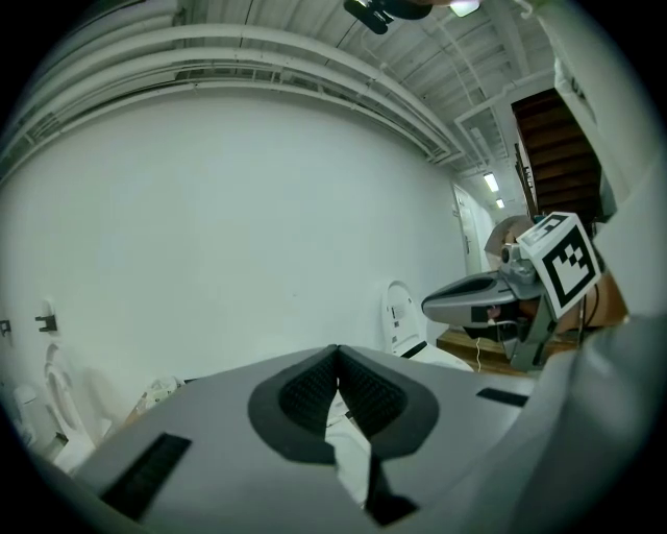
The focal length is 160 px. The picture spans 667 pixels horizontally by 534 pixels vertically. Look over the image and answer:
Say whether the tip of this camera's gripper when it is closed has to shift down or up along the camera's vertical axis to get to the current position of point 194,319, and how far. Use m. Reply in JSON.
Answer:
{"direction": "down", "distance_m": 0.199}

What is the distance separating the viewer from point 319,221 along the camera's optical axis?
3.099ft

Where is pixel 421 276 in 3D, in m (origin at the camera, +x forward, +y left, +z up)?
(1.419, -0.874, -0.097)

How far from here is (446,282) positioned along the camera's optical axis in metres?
1.706

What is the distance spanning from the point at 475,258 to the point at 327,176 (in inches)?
128.20

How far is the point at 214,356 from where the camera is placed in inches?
23.92

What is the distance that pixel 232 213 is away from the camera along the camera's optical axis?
0.711 m

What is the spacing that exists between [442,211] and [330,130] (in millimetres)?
1769

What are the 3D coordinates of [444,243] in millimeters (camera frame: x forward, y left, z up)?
(1766, -1445, 304)

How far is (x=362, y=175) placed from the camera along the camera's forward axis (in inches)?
45.65

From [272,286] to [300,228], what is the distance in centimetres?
36.1

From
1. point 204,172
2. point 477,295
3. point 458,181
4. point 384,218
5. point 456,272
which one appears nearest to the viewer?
point 477,295

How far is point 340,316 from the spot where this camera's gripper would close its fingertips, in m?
0.888

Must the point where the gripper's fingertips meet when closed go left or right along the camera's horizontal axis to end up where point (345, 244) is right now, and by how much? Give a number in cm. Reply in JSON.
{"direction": "right", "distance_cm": 7.8}

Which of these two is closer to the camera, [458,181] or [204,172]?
[204,172]

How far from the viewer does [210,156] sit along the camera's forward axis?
644 millimetres

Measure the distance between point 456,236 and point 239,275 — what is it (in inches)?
110.05

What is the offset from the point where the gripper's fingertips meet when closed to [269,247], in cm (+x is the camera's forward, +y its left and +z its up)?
(68.4, 34.2, 15.6)

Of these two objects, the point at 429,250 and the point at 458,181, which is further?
the point at 458,181

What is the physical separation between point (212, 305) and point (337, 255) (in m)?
0.748

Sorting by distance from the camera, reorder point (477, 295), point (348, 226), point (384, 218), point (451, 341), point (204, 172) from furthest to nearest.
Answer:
point (451, 341) > point (384, 218) > point (348, 226) > point (204, 172) > point (477, 295)

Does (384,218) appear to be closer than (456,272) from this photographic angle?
Yes

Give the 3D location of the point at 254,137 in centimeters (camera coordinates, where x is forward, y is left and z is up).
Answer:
(77.1, 49.6, 83.1)

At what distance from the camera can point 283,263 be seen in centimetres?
82.4

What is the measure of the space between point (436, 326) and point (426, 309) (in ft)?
6.086

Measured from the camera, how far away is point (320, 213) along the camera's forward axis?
0.954 metres

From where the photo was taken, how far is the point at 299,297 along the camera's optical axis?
84.9 cm
